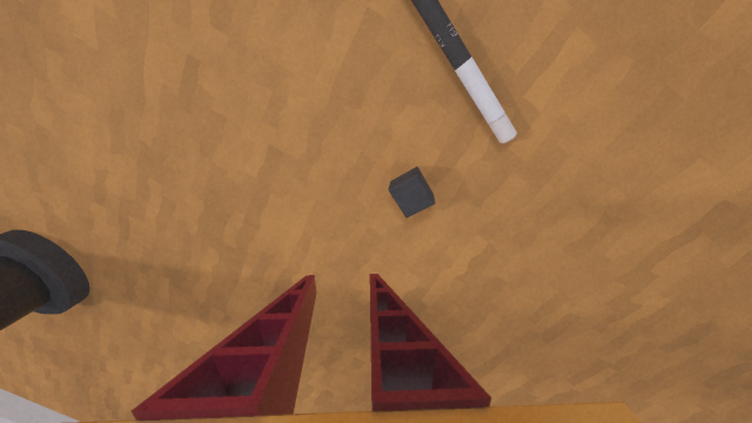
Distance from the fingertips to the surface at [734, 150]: 219 mm.
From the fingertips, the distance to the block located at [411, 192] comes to 79 mm.
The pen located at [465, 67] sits 121 mm from the gripper's fingertips.
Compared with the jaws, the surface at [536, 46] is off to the right.
